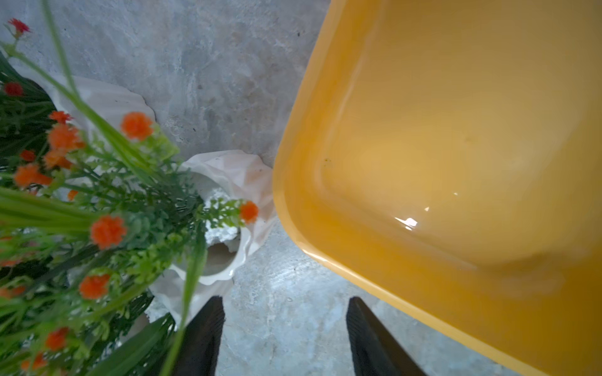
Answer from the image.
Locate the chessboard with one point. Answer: No chessboard in this image.
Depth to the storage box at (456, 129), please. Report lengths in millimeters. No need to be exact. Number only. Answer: 172
